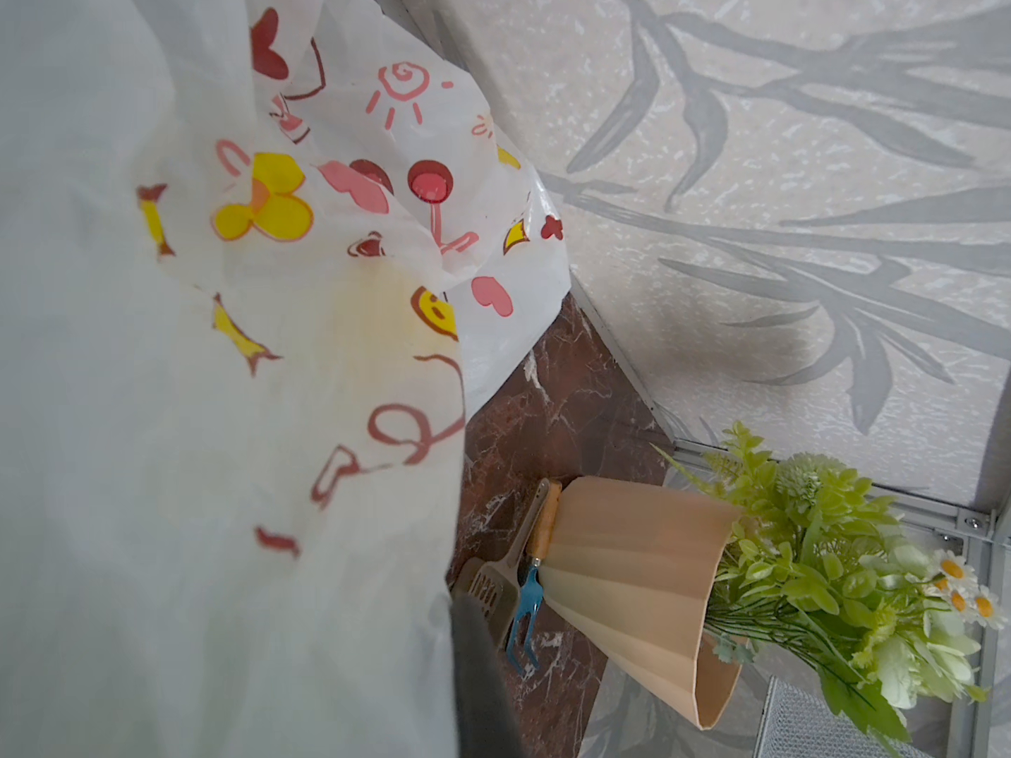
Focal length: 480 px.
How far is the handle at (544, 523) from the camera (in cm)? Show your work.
True span ≈ 8.2 cm
Edges: (538, 559), (552, 481)
Apparent span = √((552 − 538)² + (559 − 481)²) = 79 px
Distance from the camera = focal length × true span ÷ apparent span = 480 × 8.2 ÷ 79 = 49.8 cm
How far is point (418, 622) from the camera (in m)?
0.093
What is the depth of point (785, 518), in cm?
40.0
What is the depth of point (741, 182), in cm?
37.5
